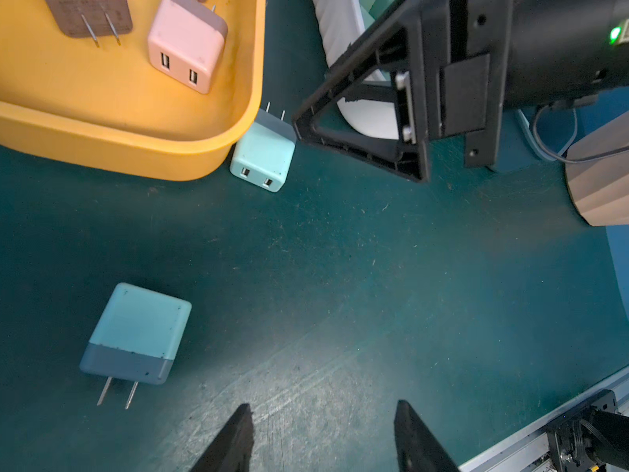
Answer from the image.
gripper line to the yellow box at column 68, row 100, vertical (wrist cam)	Up 9.3 cm.
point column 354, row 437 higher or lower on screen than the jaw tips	Lower.
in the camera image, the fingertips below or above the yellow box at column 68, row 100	Below.
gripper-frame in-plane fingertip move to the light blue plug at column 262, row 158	Left 4.4 cm / up 5.9 cm.
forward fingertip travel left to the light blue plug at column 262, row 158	13.2 cm.
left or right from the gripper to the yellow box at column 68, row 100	Left.
